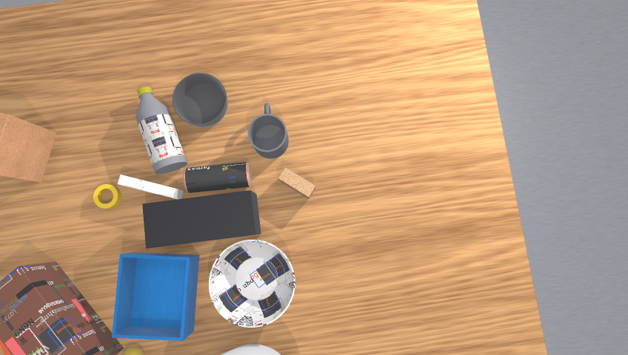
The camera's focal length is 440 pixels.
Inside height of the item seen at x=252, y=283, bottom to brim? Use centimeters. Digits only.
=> 7
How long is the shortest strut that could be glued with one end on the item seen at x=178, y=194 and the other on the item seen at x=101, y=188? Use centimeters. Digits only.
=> 2
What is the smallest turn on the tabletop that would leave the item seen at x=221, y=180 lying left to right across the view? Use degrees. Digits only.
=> 6
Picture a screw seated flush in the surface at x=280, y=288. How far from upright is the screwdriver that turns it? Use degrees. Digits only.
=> 52
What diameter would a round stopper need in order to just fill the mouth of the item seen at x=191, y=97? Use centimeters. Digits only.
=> 11
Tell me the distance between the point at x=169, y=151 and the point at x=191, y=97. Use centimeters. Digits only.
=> 14
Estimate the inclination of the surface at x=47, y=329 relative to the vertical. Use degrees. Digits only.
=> 90
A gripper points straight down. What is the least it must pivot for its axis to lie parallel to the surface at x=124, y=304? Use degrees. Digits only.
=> 0
